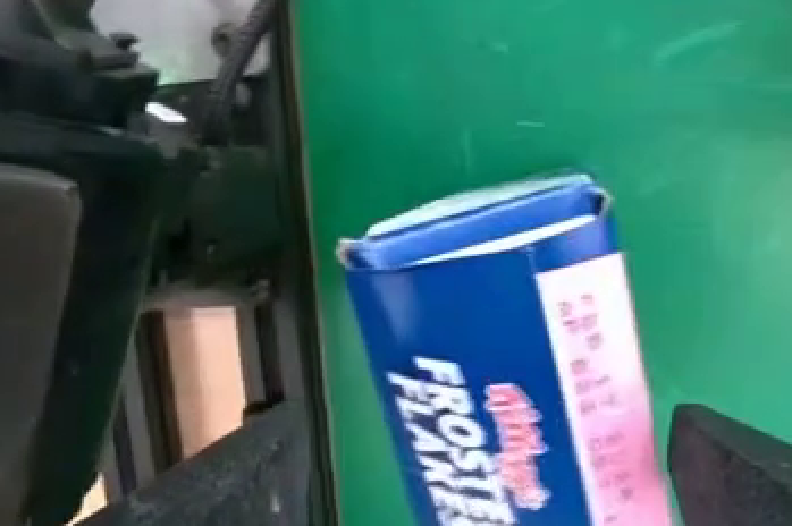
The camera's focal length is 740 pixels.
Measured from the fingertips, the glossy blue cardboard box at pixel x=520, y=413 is 6 millimetres away.
